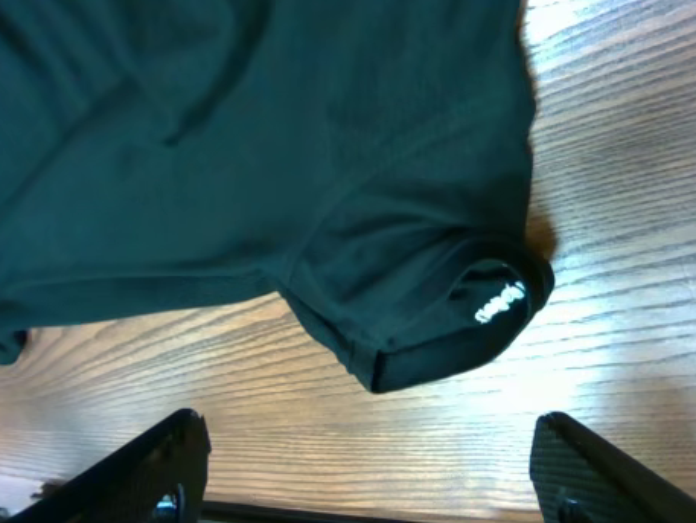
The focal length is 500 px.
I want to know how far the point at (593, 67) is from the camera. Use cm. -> 19.3 centimeters
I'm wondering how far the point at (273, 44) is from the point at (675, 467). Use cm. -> 30.3 centimeters
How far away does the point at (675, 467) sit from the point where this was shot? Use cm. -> 25.9 centimeters
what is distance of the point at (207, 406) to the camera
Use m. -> 0.405 meters
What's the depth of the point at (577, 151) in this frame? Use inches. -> 8.2 inches
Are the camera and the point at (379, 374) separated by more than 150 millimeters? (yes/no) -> yes
